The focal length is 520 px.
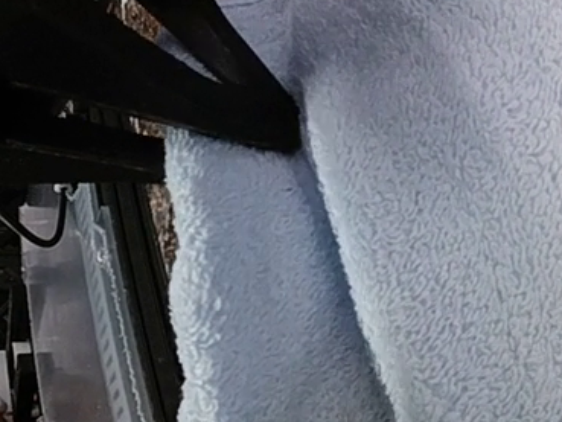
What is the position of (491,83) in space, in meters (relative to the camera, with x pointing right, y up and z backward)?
(0.035, 0.021, -0.081)

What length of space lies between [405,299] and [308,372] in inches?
0.88

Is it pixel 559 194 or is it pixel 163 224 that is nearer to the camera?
pixel 559 194

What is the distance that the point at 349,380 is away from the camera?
95 millimetres

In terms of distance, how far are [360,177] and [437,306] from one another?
31 millimetres

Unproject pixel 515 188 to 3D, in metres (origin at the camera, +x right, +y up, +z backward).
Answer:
(0.038, 0.004, -0.078)

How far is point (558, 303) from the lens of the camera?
0.236ft

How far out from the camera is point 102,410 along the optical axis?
316mm

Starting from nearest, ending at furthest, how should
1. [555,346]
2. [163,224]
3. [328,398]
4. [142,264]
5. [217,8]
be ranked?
1. [555,346]
2. [328,398]
3. [217,8]
4. [163,224]
5. [142,264]

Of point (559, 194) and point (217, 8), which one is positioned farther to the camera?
point (217, 8)

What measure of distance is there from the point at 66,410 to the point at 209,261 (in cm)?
43.6

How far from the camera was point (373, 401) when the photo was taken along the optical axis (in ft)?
0.308

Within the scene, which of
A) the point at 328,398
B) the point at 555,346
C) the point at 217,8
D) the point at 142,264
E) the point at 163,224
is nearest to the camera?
the point at 555,346

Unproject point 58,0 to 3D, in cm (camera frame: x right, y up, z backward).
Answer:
(-4.1, 4.0, -8.7)

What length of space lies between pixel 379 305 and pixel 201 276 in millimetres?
34

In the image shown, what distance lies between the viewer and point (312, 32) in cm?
12.1

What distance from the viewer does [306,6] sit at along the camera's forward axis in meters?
0.122

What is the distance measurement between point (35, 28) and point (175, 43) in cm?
5.2

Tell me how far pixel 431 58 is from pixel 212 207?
1.99 inches

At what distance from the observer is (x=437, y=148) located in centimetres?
9.1

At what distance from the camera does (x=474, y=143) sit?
84mm

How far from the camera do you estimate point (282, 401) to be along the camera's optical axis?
89 millimetres
